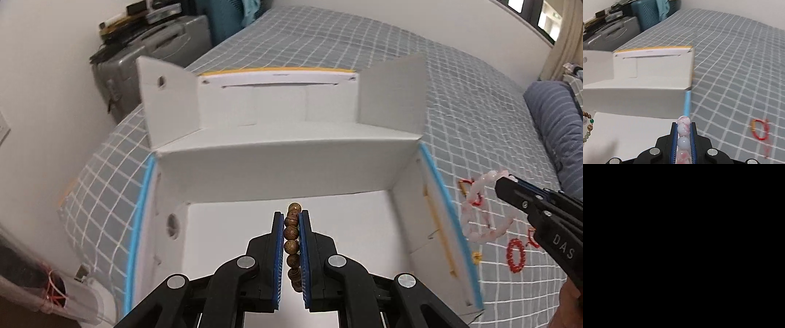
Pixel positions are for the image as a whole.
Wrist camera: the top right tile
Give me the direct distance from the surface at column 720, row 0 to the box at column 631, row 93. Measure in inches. ~42 in
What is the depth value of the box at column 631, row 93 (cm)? ~28 cm
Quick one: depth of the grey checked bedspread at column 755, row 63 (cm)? ~53 cm
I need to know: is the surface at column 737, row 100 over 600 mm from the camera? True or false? false
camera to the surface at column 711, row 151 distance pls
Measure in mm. ~70 mm
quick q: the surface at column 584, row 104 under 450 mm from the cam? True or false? true
